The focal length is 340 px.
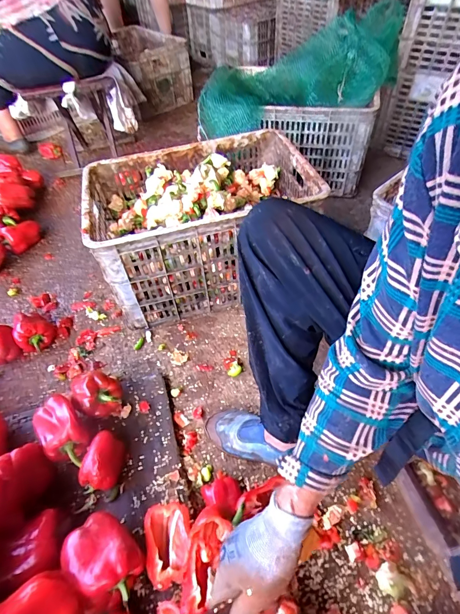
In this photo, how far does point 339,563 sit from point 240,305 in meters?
0.57

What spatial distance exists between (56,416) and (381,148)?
1.41 meters

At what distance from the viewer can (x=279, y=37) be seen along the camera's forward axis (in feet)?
4.25

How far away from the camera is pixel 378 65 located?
0.99m

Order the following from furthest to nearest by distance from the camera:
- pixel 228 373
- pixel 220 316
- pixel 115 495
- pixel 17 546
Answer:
pixel 220 316 → pixel 228 373 → pixel 115 495 → pixel 17 546

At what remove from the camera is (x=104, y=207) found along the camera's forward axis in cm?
94.6

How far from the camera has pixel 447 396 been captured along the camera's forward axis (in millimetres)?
290

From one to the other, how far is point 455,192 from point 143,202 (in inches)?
31.31

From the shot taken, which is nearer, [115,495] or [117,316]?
[115,495]

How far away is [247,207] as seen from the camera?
2.886ft

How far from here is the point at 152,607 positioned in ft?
1.70

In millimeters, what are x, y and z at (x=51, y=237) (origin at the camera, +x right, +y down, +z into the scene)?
(-626, -245, 1210)

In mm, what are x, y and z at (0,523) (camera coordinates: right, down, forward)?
(-354, 334, 532)

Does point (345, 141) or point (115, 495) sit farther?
point (345, 141)

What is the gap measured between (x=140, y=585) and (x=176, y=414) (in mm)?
285

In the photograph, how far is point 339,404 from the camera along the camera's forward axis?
37.3 centimetres

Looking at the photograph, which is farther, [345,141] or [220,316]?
[345,141]

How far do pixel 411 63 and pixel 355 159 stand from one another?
34.9 centimetres

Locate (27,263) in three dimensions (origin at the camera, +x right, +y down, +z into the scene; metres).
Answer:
(-0.668, -0.143, 1.134)

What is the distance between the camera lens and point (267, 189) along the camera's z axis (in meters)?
0.96

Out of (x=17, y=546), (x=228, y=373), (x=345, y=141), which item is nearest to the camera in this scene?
(x=17, y=546)

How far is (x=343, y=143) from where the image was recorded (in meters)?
1.06

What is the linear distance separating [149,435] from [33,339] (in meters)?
0.40
